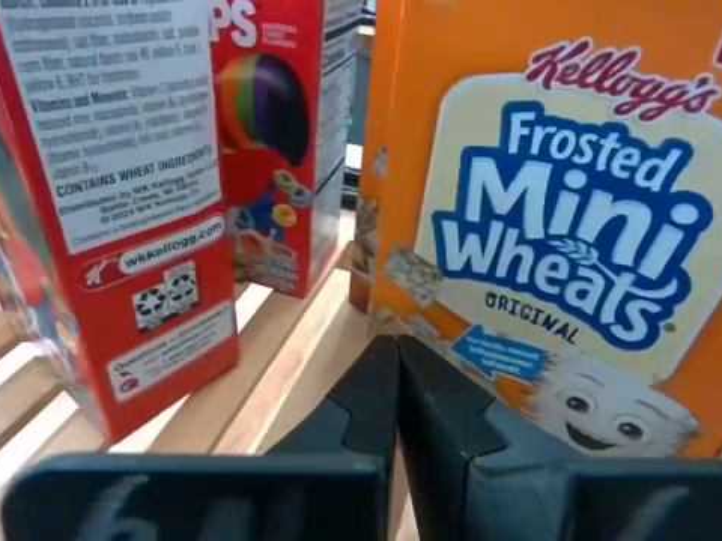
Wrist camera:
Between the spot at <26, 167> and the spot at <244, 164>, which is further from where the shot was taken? The spot at <244, 164>.
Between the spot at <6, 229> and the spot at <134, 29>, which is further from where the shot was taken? The spot at <6, 229>.
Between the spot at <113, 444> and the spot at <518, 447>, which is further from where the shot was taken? The spot at <113, 444>.
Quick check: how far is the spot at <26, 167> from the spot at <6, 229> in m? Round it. 0.03 metres.
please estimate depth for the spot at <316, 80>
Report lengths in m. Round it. 0.14 metres.
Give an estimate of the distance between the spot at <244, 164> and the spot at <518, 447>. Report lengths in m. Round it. 0.13 metres.
